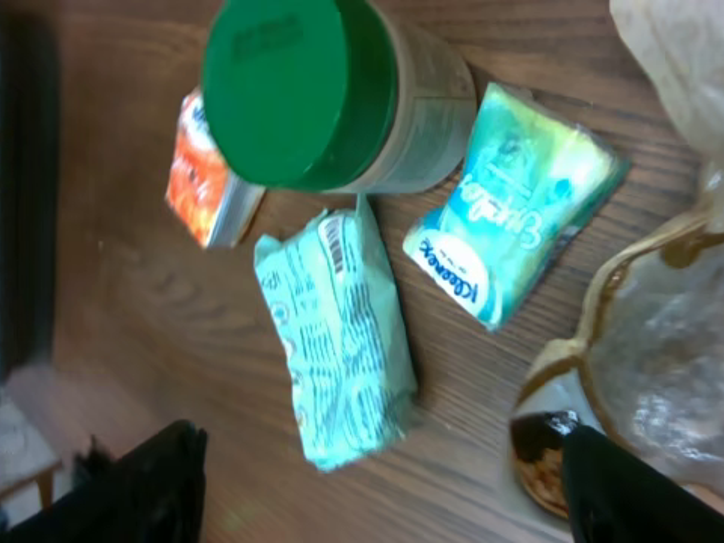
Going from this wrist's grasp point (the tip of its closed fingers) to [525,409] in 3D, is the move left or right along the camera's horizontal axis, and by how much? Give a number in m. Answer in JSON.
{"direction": "right", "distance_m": 0.048}

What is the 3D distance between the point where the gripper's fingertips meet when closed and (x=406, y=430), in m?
0.130

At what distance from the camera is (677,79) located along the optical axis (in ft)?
0.383

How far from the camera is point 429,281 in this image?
221 millimetres

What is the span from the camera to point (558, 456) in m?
0.153

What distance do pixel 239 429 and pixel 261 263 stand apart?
0.129 meters

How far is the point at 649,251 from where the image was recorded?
13.6 centimetres

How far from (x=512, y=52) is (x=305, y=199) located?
0.415ft

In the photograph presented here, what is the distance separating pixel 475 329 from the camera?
0.209 m

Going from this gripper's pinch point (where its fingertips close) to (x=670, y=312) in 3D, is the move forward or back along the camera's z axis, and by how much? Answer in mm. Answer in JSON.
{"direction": "forward", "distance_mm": 32}

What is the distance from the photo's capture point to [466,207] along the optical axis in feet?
0.547

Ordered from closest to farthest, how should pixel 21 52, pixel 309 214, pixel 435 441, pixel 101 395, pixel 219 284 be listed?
1. pixel 435 441
2. pixel 309 214
3. pixel 219 284
4. pixel 21 52
5. pixel 101 395

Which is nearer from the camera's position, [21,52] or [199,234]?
[199,234]

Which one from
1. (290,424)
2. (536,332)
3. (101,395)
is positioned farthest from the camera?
(101,395)

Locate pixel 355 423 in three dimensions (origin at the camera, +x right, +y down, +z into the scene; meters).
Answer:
(-0.003, 0.066, 0.213)

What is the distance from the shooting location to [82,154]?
0.417m

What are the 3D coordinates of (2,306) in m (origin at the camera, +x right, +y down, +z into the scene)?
(-0.317, 0.031, 0.451)

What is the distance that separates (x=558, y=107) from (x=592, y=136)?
0.035 metres

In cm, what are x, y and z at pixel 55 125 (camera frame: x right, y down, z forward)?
(-26.4, -12.6, 43.7)

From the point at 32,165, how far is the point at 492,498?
446mm

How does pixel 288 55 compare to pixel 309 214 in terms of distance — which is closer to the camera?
pixel 288 55

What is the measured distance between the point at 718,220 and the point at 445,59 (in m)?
0.103

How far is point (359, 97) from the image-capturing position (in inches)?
5.34

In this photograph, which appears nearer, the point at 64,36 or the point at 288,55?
the point at 288,55

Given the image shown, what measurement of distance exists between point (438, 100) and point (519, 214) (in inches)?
1.88

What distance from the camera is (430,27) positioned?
206 mm

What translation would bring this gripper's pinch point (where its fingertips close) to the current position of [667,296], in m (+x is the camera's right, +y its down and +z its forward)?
(0.077, -0.028, 0.033)
